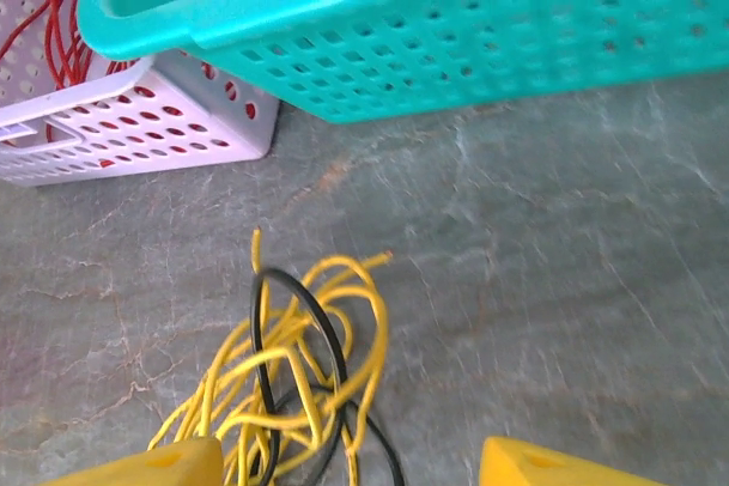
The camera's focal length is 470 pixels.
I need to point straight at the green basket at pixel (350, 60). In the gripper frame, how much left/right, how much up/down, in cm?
Left by 0.1cm, up by 7.1cm
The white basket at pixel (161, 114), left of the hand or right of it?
Left
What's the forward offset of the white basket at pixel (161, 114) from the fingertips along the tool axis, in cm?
14.9cm
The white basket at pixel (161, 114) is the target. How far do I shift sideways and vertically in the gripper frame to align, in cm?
Left by 8.4cm, up by 5.0cm
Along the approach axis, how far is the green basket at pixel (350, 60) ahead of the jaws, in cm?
10.5cm
